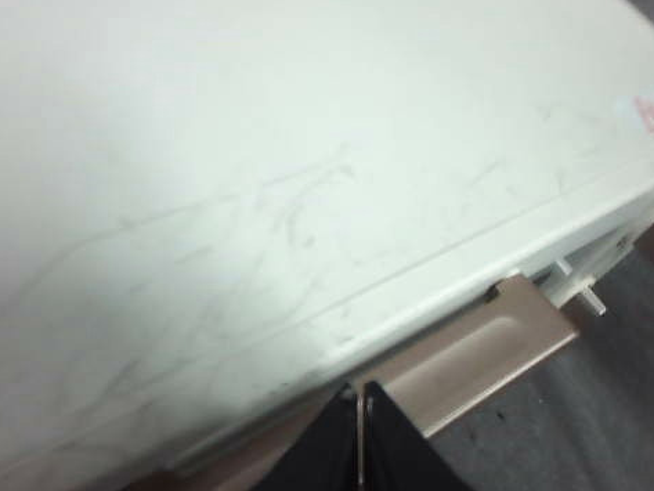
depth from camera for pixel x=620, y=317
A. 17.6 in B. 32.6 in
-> A.
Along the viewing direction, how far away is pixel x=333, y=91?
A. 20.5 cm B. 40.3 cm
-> A.
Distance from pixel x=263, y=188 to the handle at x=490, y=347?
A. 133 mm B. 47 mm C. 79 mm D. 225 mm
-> C.
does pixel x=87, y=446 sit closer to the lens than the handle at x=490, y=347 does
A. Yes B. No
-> A.
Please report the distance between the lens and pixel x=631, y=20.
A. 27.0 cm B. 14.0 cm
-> A.
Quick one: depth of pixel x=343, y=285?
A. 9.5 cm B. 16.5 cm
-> B.
